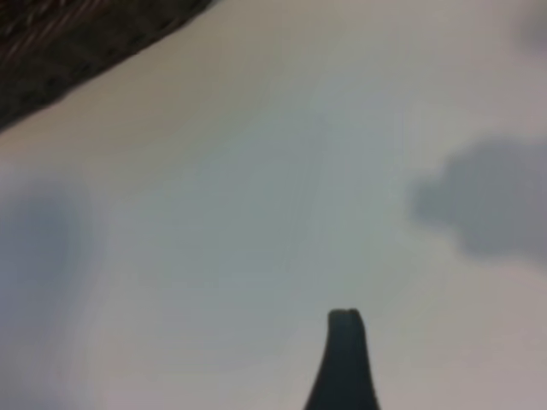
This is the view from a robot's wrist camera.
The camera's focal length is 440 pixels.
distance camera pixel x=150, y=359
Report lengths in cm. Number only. 30.2
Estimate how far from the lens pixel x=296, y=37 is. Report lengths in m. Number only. 0.353
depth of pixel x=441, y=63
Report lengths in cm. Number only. 32.0
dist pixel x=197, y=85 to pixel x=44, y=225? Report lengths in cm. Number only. 16.5
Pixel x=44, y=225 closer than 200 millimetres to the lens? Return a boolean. false
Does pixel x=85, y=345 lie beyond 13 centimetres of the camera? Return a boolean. true
